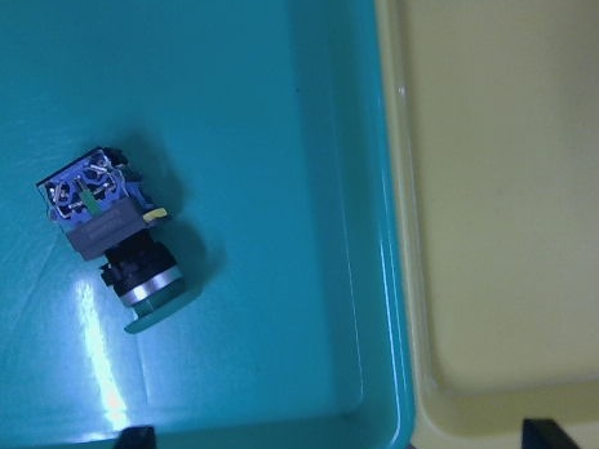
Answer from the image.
**How far away from the viewer does point <143, 167> sit?**
Point <143, 167> is at a depth of 28.0 cm.

**I want to know how far point <385, 398> is from the camera.**
The depth of point <385, 398> is 27.6 cm.

**What's the distance from my viewpoint to point <373, 361>?**
The depth of point <373, 361> is 28.0 cm.

